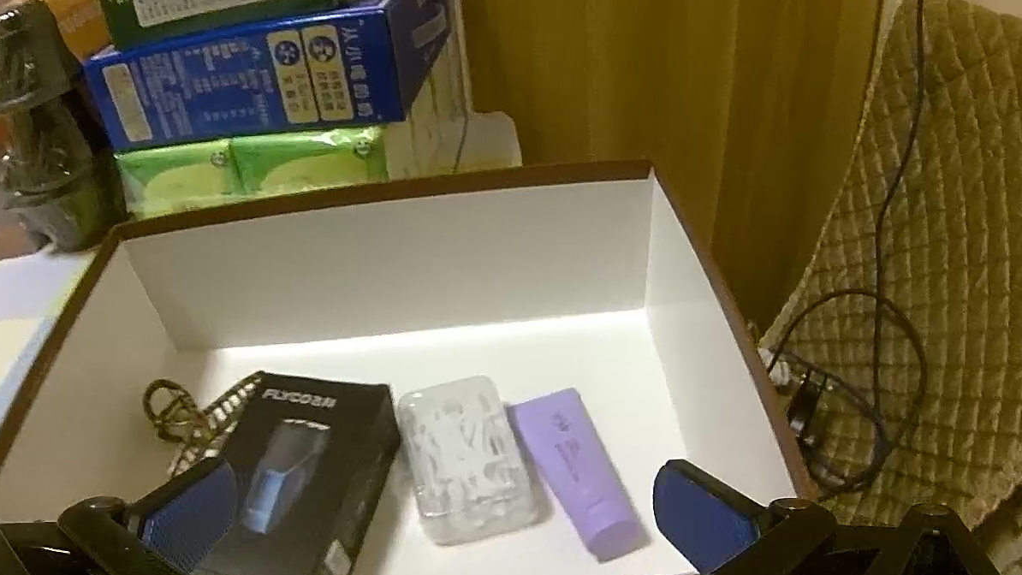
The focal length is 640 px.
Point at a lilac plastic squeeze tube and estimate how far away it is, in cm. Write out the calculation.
Location: (554, 427)
Opposite edges: (551, 488), (609, 460)
Apparent size = √((609 - 551)² + (488 - 460)²) = 64 px
True size ≈ 3.2 cm
Distance from the camera = focal length × true size / apparent size = 640 × 3.2 / 64 = 32.0 cm
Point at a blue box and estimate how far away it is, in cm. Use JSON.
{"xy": [353, 63], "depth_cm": 43.1}
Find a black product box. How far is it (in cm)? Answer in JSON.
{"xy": [301, 469], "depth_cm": 30.4}
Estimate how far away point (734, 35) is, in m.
0.608
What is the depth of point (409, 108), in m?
0.466
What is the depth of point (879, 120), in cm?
53.7
